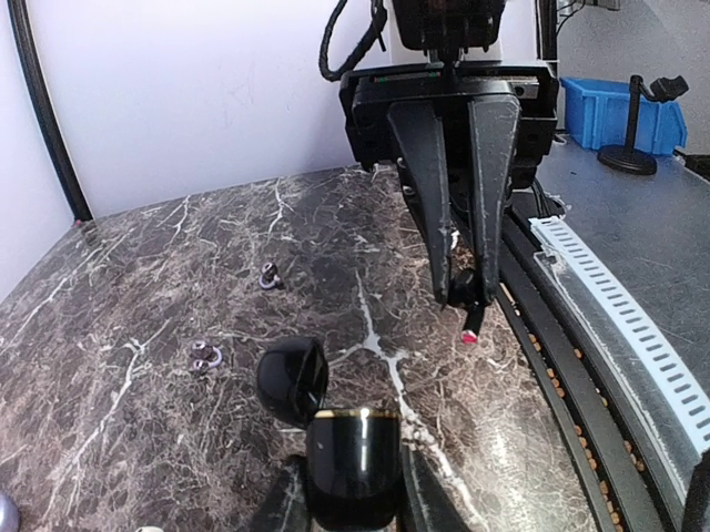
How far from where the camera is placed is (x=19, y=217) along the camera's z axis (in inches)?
21.05

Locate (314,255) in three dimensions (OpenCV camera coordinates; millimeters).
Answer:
(-34, -13, 413)

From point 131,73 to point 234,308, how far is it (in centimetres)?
55.7

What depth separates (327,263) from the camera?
396 millimetres

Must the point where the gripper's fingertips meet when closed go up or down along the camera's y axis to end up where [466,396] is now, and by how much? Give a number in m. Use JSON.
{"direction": "down", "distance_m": 0.033}

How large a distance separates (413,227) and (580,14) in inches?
30.18

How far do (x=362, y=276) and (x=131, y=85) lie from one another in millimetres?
603

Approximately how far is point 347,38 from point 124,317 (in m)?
0.550

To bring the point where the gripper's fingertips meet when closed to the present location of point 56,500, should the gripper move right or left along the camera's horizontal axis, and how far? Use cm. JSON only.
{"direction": "left", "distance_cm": 21.9}

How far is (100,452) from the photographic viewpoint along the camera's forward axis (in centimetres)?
22.7

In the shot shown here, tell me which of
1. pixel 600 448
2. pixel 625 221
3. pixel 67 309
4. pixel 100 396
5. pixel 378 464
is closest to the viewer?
pixel 378 464

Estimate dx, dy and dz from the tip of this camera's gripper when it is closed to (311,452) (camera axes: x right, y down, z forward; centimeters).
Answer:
(-1.0, -1.4, -1.7)

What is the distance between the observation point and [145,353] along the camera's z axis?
317mm

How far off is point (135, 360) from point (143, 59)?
57.2 centimetres

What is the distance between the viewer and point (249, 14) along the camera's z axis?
542mm

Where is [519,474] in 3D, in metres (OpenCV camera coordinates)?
(0.101, 0.121, 0.184)

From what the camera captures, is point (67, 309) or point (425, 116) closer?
point (425, 116)

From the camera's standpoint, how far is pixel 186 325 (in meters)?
0.343

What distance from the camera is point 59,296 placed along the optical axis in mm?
428

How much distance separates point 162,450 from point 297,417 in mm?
212

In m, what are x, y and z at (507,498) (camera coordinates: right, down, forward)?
(0.091, 0.130, 0.174)

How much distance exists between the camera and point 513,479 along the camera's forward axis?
7.19 inches

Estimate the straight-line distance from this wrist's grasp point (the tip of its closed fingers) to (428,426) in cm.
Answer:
14.9

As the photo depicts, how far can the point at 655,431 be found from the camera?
0.564 feet

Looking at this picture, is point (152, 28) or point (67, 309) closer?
point (67, 309)

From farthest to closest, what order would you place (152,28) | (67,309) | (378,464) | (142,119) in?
(142,119), (152,28), (67,309), (378,464)

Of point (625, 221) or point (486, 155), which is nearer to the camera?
point (486, 155)
